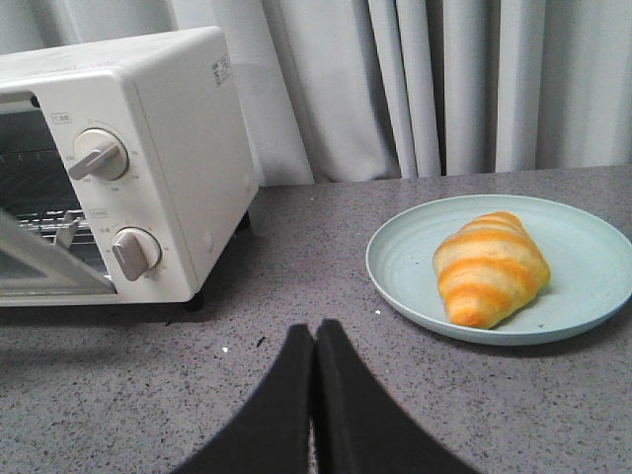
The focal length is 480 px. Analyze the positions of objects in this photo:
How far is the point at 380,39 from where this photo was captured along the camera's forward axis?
549mm

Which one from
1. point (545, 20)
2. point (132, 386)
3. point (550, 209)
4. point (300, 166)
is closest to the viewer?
point (132, 386)

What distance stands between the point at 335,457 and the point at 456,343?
29.9 cm

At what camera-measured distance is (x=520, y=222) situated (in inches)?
16.31

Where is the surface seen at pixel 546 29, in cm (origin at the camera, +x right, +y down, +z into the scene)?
(25.3, -22.1, 54.5)

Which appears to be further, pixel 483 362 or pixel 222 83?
pixel 222 83

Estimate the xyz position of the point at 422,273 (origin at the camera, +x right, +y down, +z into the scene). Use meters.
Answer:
(0.089, 0.040, 0.421)

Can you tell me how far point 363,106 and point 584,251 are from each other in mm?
311

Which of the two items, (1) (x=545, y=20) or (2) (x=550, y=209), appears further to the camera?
(1) (x=545, y=20)

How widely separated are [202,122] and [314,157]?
26.3 centimetres

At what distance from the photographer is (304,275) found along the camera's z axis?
1.483 feet

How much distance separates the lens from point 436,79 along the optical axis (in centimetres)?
57.8

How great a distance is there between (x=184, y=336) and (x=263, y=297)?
0.07m

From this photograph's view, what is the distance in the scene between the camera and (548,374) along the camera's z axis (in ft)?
1.02

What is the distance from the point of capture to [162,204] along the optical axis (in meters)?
0.35

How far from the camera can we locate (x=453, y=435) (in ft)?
0.92

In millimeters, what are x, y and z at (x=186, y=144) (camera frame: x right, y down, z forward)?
(-106, -65, 383)

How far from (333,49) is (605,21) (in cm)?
29.4

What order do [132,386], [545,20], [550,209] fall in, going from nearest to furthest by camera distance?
1. [132,386]
2. [550,209]
3. [545,20]

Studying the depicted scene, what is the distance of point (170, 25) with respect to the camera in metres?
0.61

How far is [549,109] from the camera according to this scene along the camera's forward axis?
58.3 cm

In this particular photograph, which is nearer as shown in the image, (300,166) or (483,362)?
(483,362)

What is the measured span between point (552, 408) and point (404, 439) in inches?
10.41
